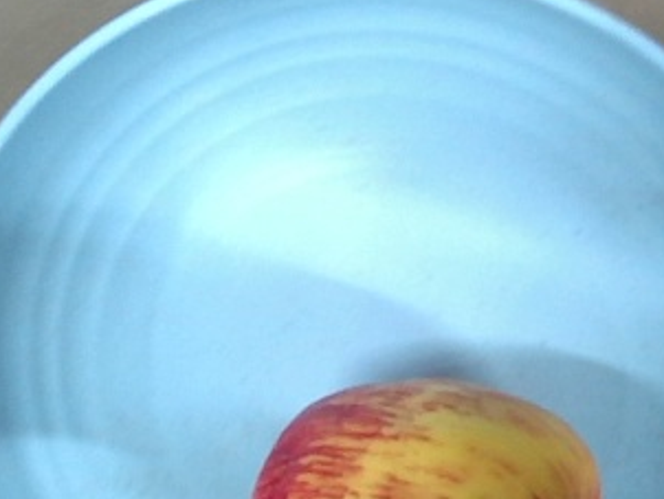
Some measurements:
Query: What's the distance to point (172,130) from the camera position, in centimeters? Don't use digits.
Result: nineteen centimetres
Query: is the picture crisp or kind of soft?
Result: kind of soft and blurry
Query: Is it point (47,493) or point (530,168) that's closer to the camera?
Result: point (530,168)
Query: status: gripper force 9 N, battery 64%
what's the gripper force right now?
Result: the gripper force is 9 N.
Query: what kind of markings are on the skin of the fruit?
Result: reddish streaks over yellow
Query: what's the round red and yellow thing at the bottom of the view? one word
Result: apple
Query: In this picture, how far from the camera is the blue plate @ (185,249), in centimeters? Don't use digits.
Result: twenty centimetres
